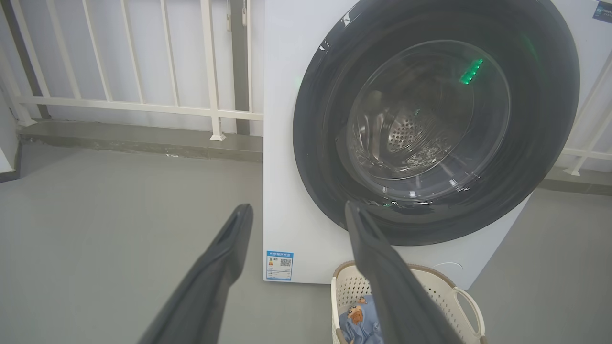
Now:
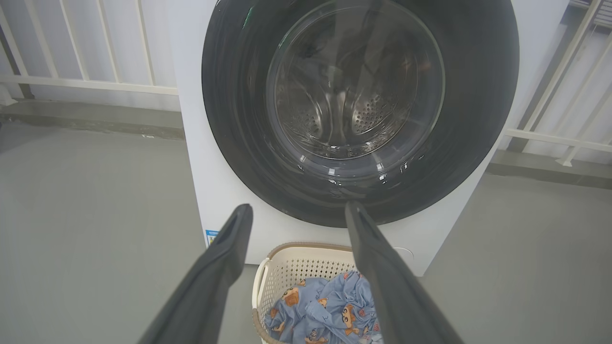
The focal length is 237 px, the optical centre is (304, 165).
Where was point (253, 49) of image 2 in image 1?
[341, 78]
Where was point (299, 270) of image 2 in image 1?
[356, 288]
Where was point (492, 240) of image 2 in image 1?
[522, 249]
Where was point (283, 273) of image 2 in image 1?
[341, 291]
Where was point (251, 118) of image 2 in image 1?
[330, 141]
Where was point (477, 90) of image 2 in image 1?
[541, 114]
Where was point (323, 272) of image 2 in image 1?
hidden
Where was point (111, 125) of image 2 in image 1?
[133, 145]
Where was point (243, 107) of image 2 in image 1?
[324, 131]
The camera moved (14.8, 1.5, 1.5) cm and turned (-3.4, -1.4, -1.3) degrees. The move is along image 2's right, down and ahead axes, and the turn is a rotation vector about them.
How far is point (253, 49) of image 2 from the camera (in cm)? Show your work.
In image 1: (341, 78)
Lens distortion: small
With the camera's turn undone = (341, 78) rotated by (3.4, 1.4, 1.3) degrees = (350, 62)
Disparity in x = 350 − 253 = 97 px
Pixels from centre = 350 − 304 = 46 px
Depth = (focal length × move right − pixels from centre × move ahead) / disparity = (237 × 14.8 − 46 × 1.5) / 97 = (3507.6 − 69) / 97 = 3438.6 / 97 = 35.4 cm
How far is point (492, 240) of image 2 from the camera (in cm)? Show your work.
In image 1: (522, 249)
Lens distortion: too large to triangulate
Depth ≈ 80.0 cm
